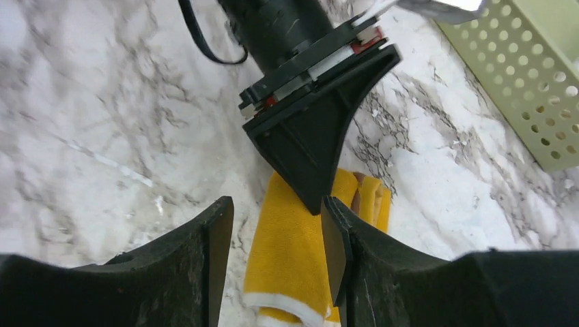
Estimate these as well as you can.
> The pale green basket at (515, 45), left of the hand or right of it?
Right.
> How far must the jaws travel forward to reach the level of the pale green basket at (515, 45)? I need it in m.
0.167 metres.
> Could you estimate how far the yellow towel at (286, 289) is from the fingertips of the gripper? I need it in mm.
83 millimetres.
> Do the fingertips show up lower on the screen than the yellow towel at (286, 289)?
No.
